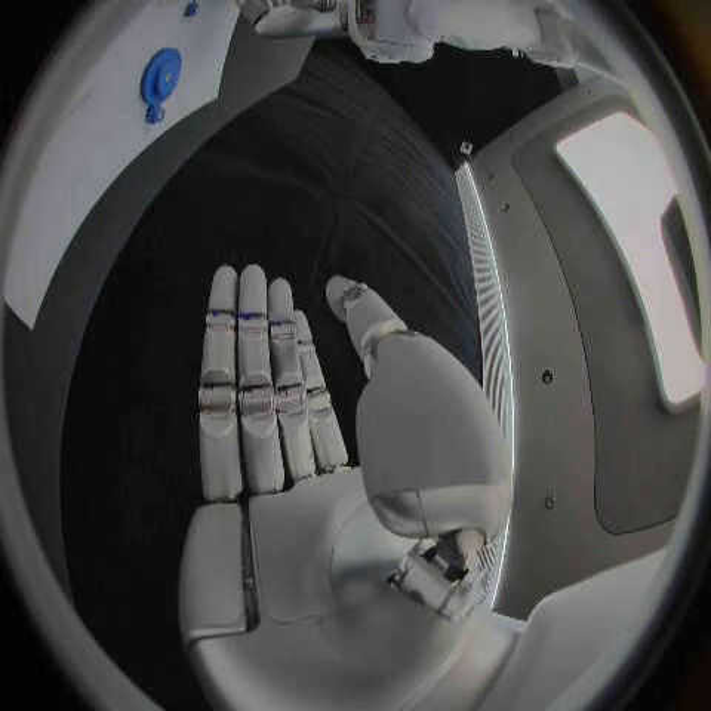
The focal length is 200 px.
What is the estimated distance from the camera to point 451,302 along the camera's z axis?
1225mm

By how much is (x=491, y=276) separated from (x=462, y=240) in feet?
1.32

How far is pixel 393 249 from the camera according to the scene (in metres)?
0.95

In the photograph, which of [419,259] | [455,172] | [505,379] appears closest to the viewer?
[419,259]

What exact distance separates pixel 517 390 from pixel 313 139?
203.6 cm

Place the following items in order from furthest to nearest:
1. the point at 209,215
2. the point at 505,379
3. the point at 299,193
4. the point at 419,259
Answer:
the point at 505,379, the point at 419,259, the point at 299,193, the point at 209,215

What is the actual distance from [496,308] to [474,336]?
0.49 meters

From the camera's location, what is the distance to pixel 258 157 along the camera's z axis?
576 mm

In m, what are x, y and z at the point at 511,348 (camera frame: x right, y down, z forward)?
(1.448, -0.047, 1.441)

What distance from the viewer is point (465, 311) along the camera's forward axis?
53.19 inches

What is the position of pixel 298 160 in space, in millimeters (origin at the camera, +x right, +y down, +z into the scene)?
(-222, -667, 681)

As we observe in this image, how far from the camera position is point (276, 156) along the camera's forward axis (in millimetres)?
621

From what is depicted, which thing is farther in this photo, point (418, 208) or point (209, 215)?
point (418, 208)

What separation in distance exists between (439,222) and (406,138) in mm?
755

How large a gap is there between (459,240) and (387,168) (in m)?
0.91

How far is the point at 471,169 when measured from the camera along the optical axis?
1953mm

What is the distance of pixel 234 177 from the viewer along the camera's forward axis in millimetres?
518

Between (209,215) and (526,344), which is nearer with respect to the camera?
(209,215)

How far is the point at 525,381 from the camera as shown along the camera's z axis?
4.248ft

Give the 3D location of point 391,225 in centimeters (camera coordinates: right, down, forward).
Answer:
(22.1, -55.5, 96.8)

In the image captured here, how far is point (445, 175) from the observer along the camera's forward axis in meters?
1.71

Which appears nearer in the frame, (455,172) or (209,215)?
(209,215)

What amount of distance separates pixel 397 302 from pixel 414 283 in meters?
0.19
